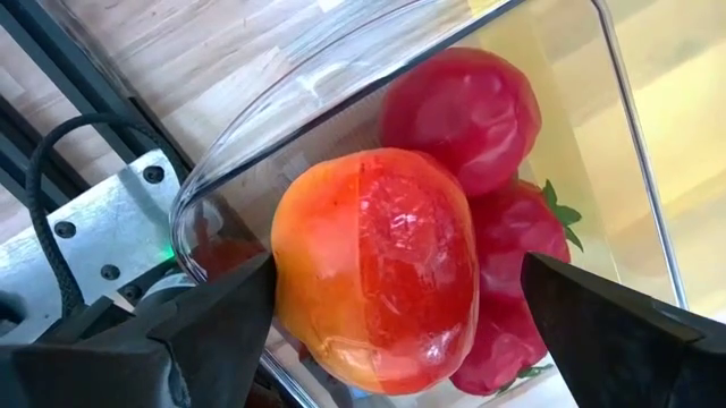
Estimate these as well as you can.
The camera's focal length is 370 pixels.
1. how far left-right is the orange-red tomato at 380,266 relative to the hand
left by 0.7 cm
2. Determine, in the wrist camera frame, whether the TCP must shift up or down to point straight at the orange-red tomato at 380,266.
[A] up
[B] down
A
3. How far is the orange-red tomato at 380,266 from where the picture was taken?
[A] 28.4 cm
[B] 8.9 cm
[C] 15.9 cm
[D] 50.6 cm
B
